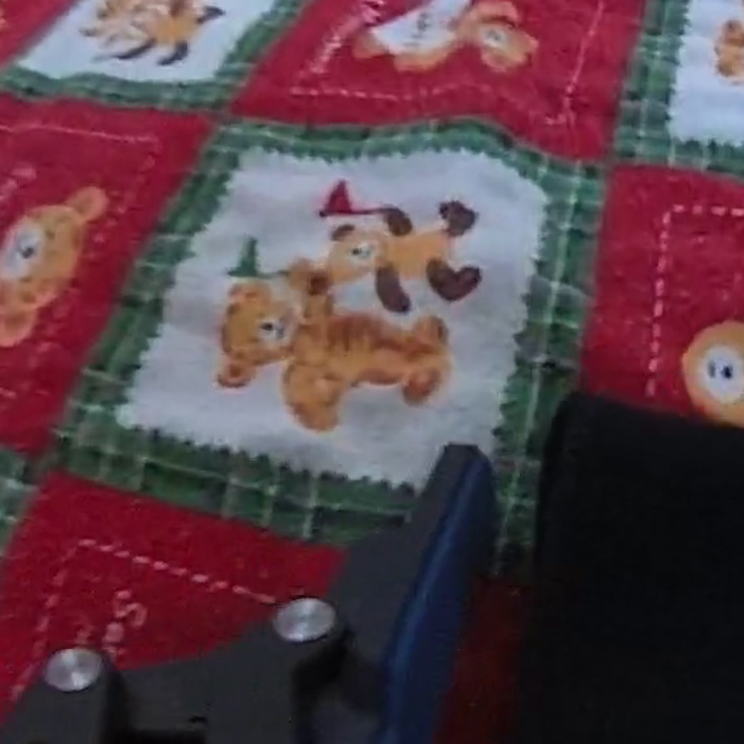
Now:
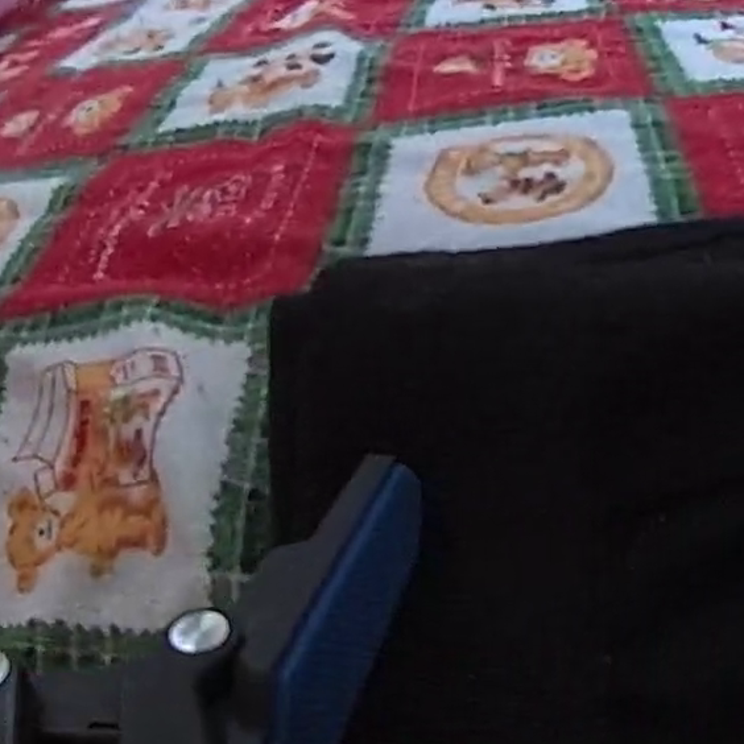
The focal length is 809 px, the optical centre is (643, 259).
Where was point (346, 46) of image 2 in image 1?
[514, 205]
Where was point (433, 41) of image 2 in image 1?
[691, 217]
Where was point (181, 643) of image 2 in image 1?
on the gripper
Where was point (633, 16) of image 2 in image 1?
out of view
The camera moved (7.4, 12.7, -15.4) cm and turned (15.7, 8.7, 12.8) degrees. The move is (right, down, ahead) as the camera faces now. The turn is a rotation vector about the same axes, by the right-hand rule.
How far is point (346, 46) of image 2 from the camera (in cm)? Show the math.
In image 1: (514, 205)
Lens distortion: too large to triangulate
Depth ≈ 30.5 cm
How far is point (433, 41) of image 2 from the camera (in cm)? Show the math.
In image 1: (691, 217)
Lens distortion: too large to triangulate
Depth ≈ 31.6 cm
